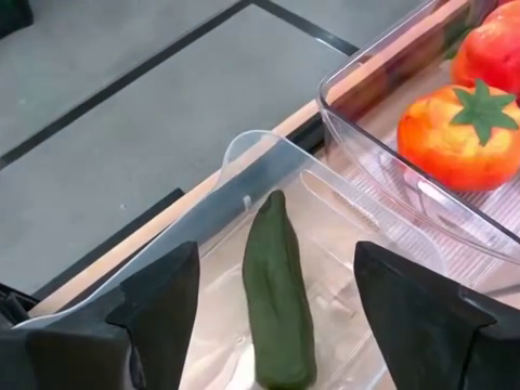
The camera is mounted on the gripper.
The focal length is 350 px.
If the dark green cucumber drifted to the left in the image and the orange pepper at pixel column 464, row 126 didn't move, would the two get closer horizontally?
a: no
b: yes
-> a
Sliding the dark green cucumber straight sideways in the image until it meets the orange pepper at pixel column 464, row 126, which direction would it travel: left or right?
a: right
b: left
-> a
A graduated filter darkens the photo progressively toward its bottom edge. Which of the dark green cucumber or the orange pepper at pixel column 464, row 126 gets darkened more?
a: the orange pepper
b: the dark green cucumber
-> b
